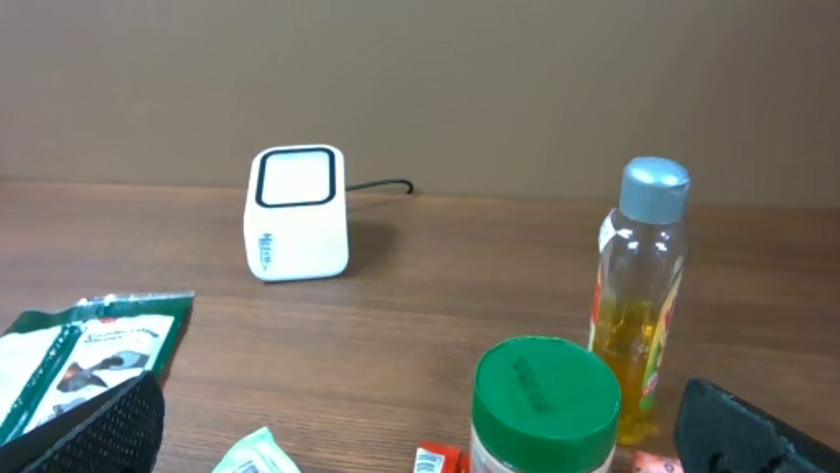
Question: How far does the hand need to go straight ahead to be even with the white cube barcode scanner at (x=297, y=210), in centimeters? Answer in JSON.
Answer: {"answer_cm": 34.0}

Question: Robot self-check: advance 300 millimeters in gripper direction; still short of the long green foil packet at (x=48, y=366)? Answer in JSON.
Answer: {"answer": false}

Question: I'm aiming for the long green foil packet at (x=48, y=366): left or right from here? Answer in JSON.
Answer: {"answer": "left"}

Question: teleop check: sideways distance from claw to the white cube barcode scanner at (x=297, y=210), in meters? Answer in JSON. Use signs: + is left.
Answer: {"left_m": 0.106}

